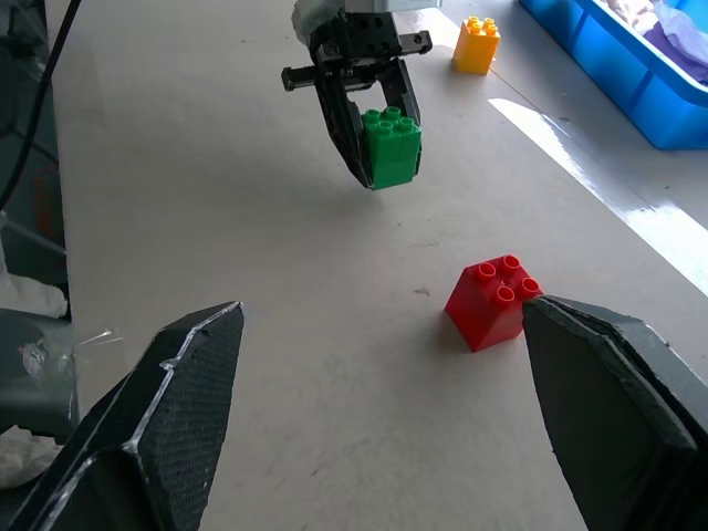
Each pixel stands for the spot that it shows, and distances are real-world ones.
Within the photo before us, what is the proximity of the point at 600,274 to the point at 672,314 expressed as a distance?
4.4 cm

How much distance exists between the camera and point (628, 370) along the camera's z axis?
65mm

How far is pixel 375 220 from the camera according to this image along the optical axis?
27.4cm

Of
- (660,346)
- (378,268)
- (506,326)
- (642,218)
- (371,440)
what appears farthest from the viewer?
(642,218)

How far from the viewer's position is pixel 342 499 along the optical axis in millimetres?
169

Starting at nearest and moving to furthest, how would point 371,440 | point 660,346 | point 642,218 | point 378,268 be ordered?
point 660,346
point 371,440
point 378,268
point 642,218

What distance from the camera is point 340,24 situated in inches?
9.91

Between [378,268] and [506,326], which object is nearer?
[506,326]

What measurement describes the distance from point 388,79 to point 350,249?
117mm

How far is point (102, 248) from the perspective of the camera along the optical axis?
238 millimetres

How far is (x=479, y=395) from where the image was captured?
20.4 centimetres

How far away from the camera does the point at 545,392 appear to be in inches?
3.58

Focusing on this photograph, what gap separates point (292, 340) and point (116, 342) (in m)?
0.08

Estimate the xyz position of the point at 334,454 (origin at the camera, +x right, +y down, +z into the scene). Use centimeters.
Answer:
(-0.5, 7.8, 18.0)

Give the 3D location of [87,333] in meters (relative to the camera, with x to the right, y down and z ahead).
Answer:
(-0.123, 0.033, 0.205)

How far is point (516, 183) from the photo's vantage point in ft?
1.04

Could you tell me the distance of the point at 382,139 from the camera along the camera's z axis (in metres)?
0.26

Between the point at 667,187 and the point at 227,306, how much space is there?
1.233 ft

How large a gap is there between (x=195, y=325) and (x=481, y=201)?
0.25 metres

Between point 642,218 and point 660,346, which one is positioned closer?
point 660,346

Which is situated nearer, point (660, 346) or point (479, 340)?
point (660, 346)

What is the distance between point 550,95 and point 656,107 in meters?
0.09

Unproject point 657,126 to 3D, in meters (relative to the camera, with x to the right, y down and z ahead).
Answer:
(0.267, -0.119, 0.371)
